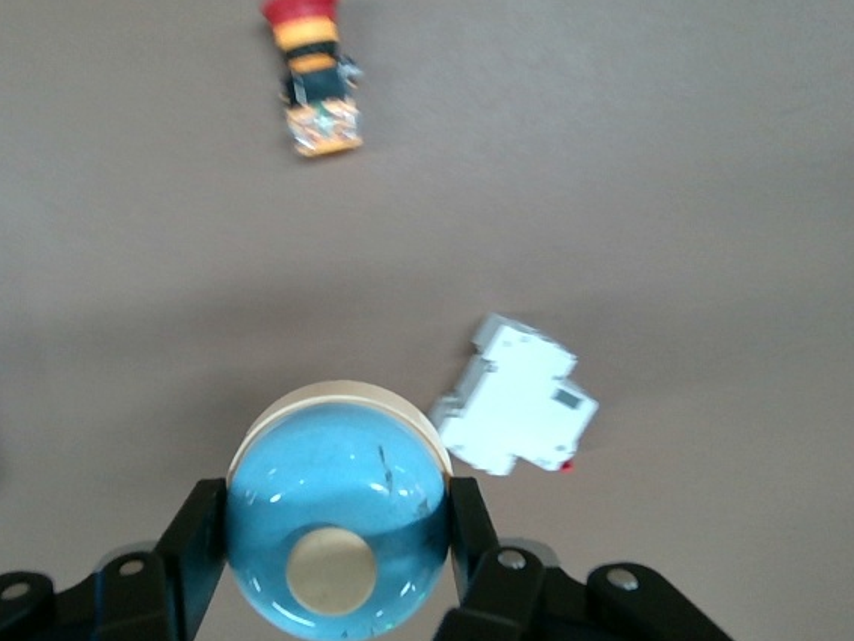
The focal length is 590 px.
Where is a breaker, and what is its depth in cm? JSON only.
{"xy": [515, 414], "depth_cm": 30.7}
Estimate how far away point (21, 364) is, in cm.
33.7
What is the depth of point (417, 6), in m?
0.306
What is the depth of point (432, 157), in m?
0.319
